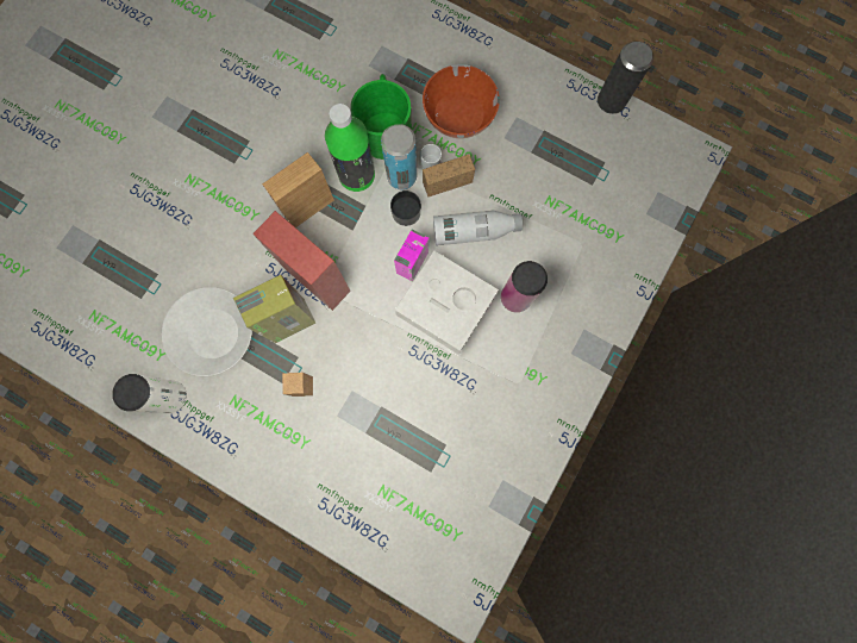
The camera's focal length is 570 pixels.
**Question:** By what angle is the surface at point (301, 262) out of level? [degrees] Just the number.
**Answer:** 0

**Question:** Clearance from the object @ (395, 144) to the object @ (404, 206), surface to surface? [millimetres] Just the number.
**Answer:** 14

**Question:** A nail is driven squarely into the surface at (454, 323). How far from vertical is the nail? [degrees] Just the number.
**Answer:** 0

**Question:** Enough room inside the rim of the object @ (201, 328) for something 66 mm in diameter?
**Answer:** Yep

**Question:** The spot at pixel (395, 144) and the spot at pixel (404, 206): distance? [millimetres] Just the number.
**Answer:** 135

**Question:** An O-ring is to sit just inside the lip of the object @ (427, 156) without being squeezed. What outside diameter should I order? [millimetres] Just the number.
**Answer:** 33

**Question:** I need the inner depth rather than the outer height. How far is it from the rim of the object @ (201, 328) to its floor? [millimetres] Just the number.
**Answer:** 28

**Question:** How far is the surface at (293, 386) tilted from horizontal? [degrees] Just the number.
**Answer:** 1

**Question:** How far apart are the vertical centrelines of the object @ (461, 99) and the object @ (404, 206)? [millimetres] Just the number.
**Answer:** 208

